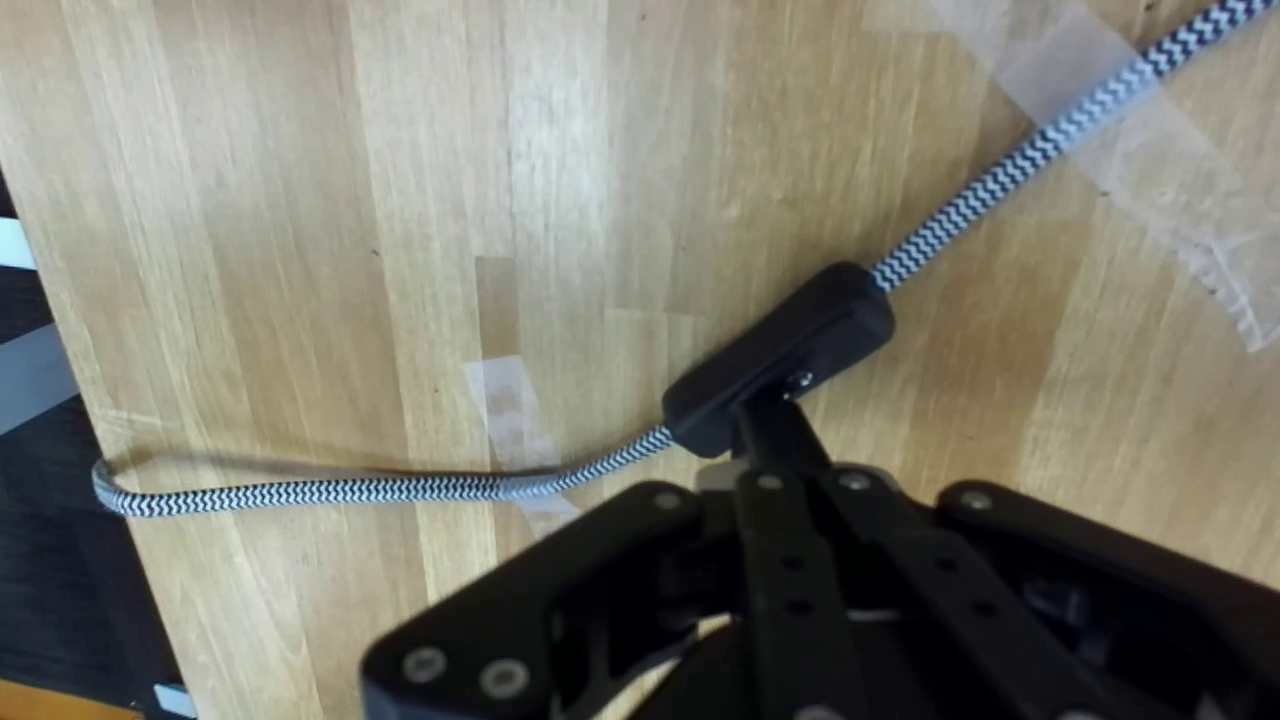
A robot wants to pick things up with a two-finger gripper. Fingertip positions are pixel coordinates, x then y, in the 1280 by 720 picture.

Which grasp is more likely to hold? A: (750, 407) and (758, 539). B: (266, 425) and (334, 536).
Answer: B

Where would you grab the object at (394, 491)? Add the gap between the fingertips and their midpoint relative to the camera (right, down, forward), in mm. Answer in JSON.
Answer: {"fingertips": [[347, 439], [381, 520]], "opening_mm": 29, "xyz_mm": [-83, 35, 221]}

